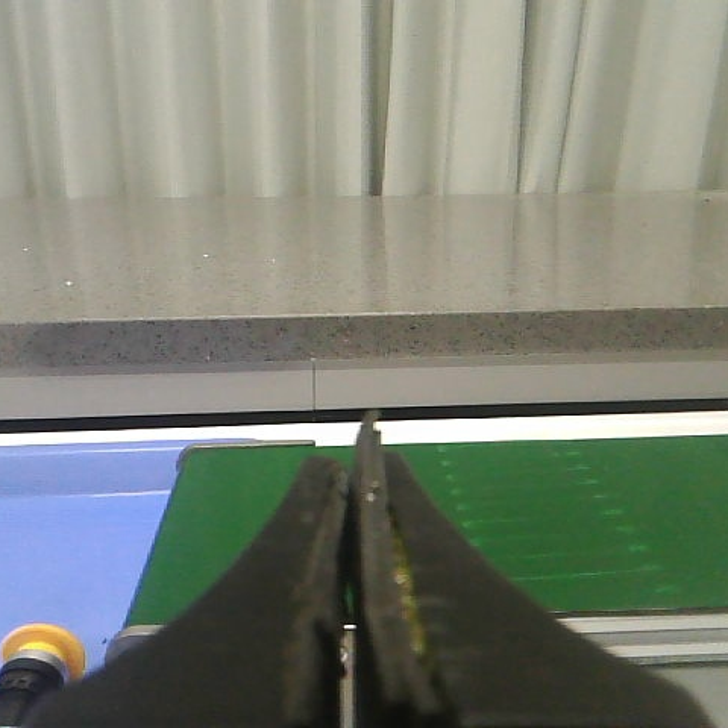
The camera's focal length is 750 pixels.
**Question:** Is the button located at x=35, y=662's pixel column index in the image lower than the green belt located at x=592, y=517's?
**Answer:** Yes

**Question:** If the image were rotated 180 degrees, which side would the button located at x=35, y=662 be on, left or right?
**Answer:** Right

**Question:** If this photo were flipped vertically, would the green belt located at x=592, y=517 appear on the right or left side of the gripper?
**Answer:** Right

